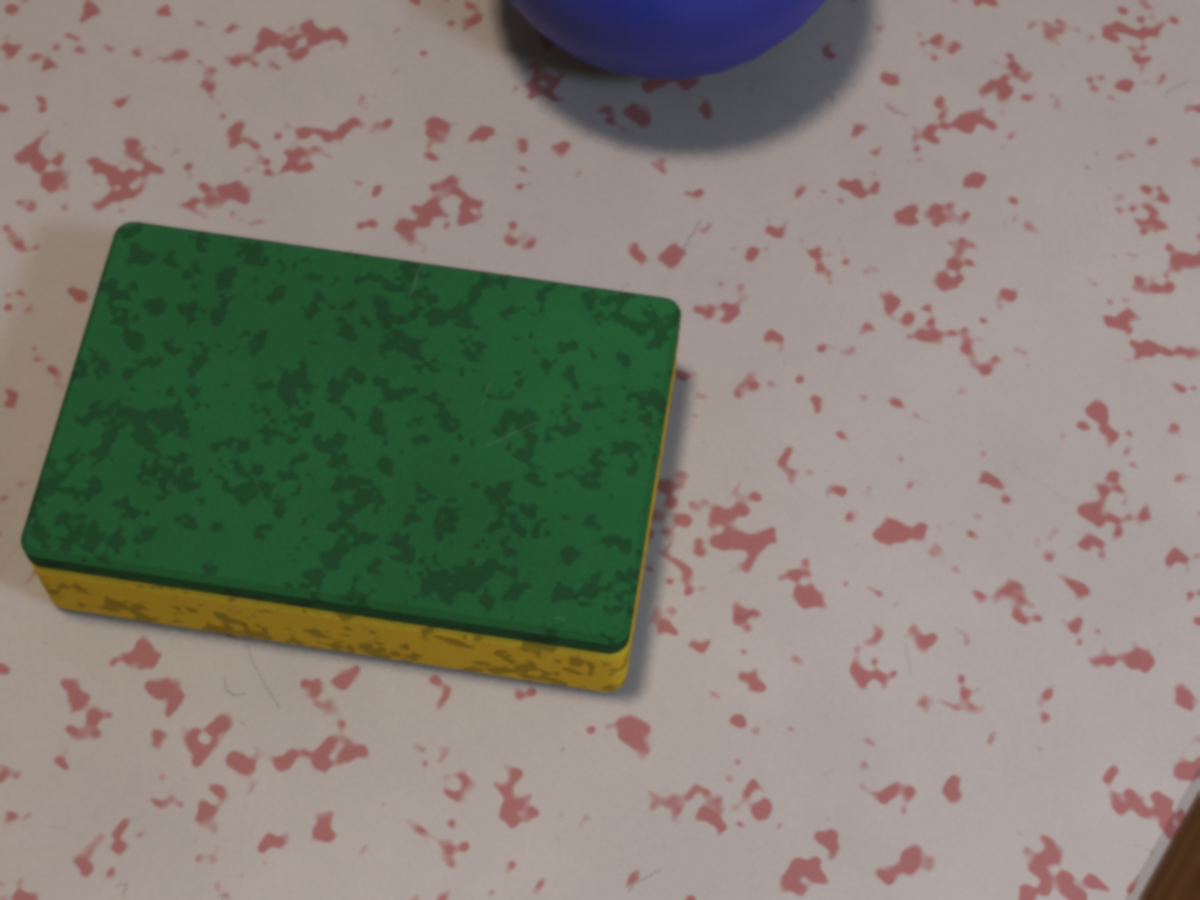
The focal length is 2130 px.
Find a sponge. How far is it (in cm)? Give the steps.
Position in the image: (359, 455)
Edge pixels: (61, 406), (654, 497)
Apparent span = sqrt((654 - 61)^2 + (497 - 406)^2) = 600 px
True span ≈ 9.8 cm
Depth = focal length * true span / apparent span = 2130 * 9.8 / 600 = 34.8 cm
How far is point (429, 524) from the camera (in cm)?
33.9
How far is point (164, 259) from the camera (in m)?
0.361
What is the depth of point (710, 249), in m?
0.392
